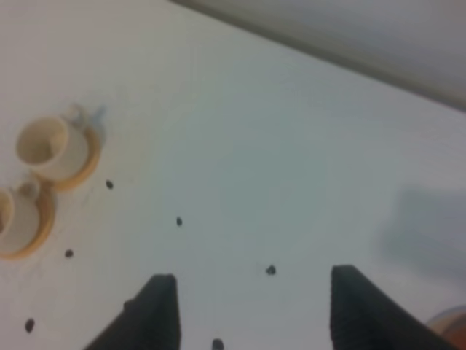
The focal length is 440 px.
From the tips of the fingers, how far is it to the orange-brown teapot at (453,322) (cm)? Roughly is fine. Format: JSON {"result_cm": 27}
